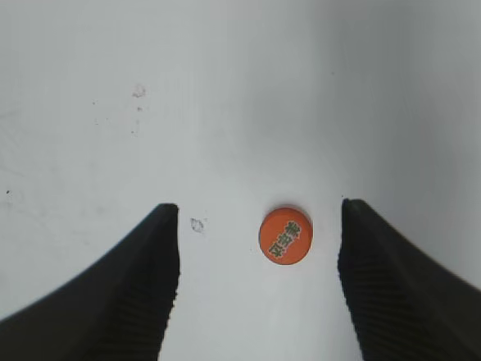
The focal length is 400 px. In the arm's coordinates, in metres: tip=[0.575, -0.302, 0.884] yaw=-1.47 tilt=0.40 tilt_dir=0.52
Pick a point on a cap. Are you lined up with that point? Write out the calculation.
Cap: pixel (284, 235)
Going straight down, the gripper lands at: (287, 182)
Gap right in the picture ≈ -0.001 m
Gap up in the picture ≈ -0.026 m
Picture right, in the arm's axes = (cos(yaw), sin(yaw)) = (cos(-1.47), sin(-1.47)) = (0.101, -0.995)
Picture up, in the arm's axes = (-sin(yaw), cos(yaw)) = (0.995, 0.101)
Move = gap right × picture right + gap up × picture up = -0.001 × (0.101, -0.995) + (-0.026) × (0.995, 0.101) = (-0.026, -0.002) m
Target = tip + move = (0.575, -0.302) + (-0.026, -0.002) = (0.549, -0.304) m
Length of the move = √((-0.026)² + (-0.002)²) = 0.026 m
Lined up (within 0.02 m)? 0.026 ≥ 0.02, so no
